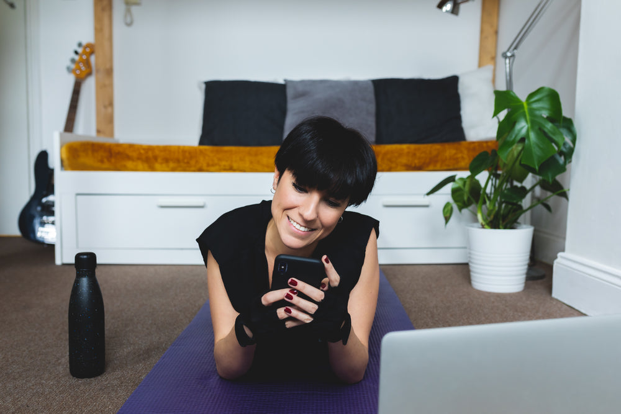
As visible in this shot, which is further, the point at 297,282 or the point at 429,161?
the point at 429,161

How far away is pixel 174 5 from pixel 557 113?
2363 millimetres

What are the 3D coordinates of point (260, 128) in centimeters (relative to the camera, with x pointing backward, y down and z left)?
(-244, -45, 29)

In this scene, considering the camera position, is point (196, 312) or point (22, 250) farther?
point (22, 250)

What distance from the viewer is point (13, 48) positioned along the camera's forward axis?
281 centimetres

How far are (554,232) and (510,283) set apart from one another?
65 cm

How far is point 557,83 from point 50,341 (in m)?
2.38

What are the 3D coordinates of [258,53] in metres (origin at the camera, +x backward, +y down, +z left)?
(-2.78, -1.01, 0.34)

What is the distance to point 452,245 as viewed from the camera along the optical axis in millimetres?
2102

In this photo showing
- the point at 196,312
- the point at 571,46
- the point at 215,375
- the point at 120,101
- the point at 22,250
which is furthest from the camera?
the point at 120,101

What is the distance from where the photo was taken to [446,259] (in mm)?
2115

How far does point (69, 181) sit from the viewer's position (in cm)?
204

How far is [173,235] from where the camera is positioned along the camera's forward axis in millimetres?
2088

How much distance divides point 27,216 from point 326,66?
6.42 ft

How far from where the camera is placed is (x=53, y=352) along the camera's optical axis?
1.13 metres

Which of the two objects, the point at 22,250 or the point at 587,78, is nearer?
the point at 587,78

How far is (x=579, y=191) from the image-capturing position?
150cm

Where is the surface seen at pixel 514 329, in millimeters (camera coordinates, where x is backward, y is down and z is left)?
(-377, 108, -181)

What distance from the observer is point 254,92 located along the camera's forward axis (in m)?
2.51

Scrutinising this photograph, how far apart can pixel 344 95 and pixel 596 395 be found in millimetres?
2225

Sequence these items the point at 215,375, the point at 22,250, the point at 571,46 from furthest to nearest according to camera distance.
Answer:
the point at 22,250 > the point at 571,46 > the point at 215,375

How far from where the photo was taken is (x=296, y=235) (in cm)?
74

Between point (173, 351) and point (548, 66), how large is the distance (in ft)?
7.30
